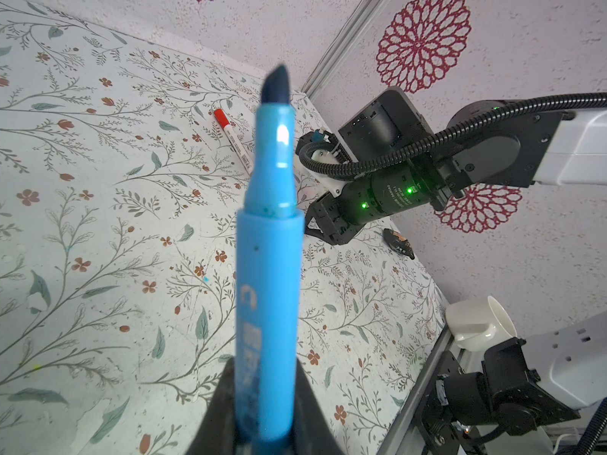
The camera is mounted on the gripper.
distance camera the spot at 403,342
47.6 cm
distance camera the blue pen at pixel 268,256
5.2 cm
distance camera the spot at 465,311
59.2 cm
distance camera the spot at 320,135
36.0 cm
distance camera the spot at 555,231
59.8 cm
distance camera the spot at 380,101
27.0 cm
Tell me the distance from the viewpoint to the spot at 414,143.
26.4 cm
